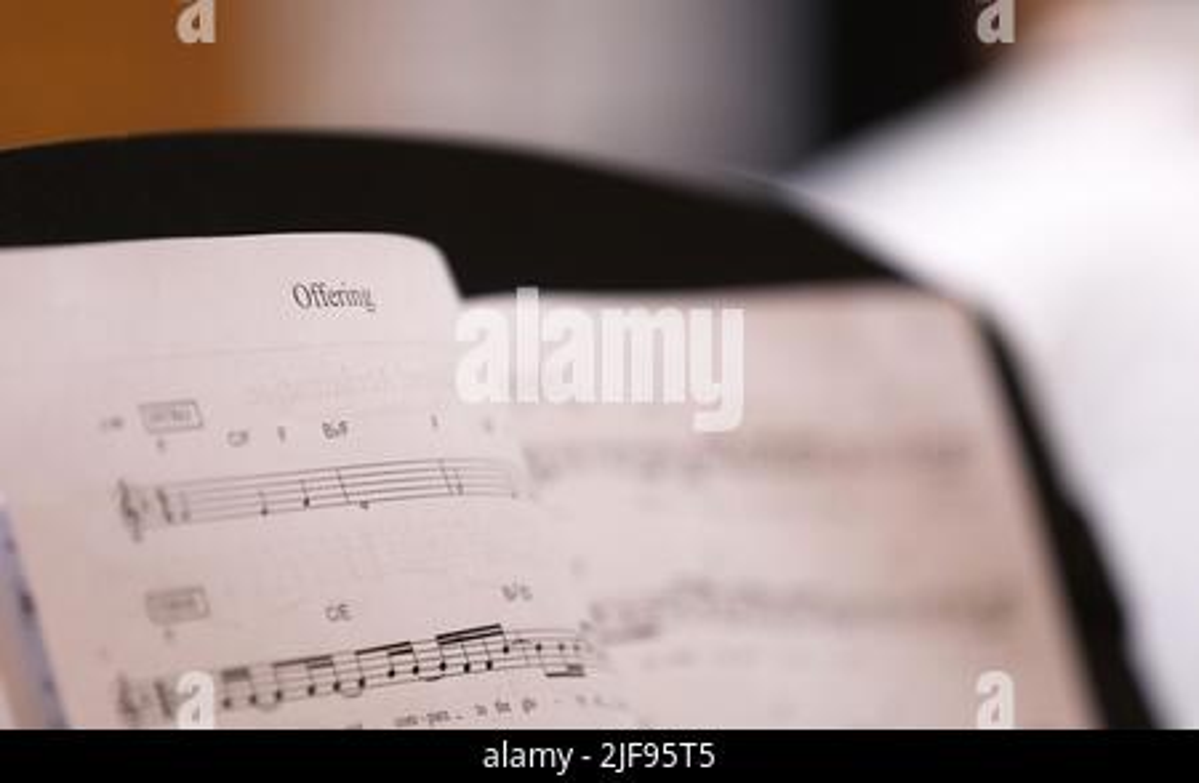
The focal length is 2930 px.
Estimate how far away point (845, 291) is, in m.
1.099
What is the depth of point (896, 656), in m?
1.004
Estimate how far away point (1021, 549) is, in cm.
106.0
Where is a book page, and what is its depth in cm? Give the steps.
Pixel: (819, 528)
Edges: (520, 427), (1064, 613)
Size in the image = sqrt((1064 - 520)^2 + (613 - 427)^2) = 575 px
Actual size ≈ 20.0 cm
Distance from the camera = focal length * actual size / size in the image = 2930 * 20.0 / 575 = 101.9 cm
